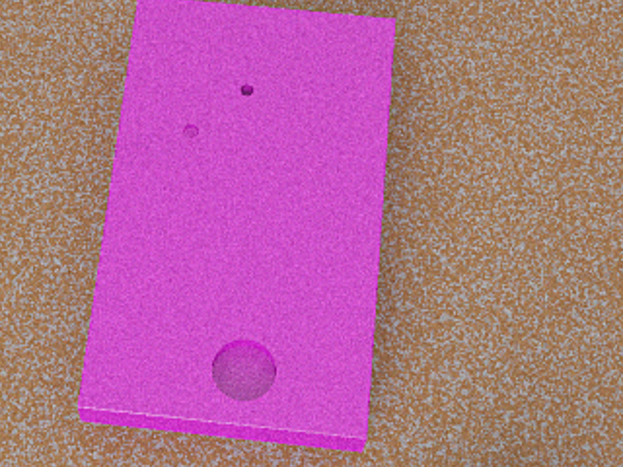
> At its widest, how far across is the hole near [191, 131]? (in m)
0.007 meters
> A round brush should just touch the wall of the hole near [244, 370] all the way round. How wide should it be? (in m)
0.028 meters
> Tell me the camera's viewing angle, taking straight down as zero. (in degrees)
23°
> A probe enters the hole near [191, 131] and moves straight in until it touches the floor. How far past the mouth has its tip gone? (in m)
0.003 meters
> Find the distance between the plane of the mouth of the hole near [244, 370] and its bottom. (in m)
0.009 meters
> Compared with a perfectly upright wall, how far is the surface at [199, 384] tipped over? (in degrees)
90°
